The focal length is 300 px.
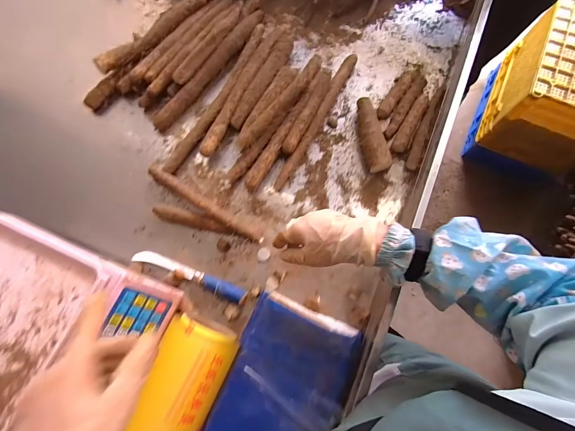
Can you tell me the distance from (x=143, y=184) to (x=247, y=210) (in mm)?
228

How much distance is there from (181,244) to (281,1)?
1.994ft

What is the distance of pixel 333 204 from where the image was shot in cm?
54.1

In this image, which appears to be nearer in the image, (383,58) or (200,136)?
(200,136)

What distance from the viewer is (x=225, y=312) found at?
0.490 meters

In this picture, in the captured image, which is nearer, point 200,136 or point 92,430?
point 92,430

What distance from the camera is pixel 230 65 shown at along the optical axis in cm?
62.8

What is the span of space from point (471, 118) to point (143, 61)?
4.830 feet

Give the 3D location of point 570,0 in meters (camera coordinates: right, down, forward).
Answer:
(1.251, -0.947, 1.255)

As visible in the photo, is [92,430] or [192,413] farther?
[192,413]

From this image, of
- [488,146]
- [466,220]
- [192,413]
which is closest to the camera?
[466,220]

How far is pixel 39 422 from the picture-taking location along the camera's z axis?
0.217m

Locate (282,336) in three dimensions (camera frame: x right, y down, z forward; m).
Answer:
(-0.006, 0.176, 0.428)

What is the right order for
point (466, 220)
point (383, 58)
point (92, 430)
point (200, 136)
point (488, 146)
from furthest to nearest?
1. point (488, 146)
2. point (383, 58)
3. point (200, 136)
4. point (466, 220)
5. point (92, 430)

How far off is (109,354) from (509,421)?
0.311 m

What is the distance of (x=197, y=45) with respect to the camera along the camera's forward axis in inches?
24.41

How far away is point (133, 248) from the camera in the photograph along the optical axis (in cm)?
54.3

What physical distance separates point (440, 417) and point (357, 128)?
0.507 metres

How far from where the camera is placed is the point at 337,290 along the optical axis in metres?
0.495

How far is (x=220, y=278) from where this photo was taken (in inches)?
20.39

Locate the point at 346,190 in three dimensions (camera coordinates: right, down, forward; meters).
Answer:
(0.111, -0.047, 0.548)

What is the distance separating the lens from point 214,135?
0.566m

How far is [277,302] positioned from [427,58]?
610mm
